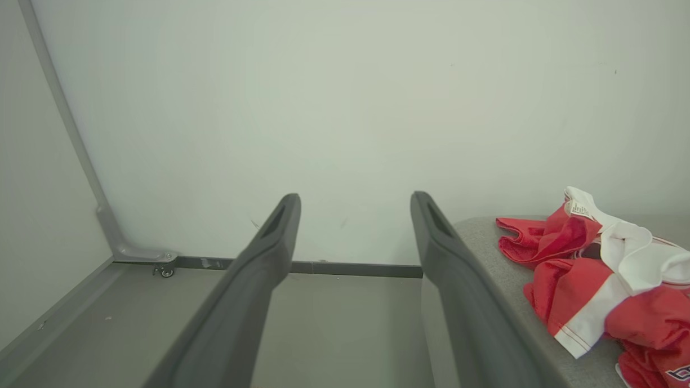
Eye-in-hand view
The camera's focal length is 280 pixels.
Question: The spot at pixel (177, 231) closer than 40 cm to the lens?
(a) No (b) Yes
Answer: (a)

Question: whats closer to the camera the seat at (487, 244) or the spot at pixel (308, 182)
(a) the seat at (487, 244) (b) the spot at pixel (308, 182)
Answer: (a)

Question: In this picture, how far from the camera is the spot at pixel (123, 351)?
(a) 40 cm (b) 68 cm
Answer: (b)

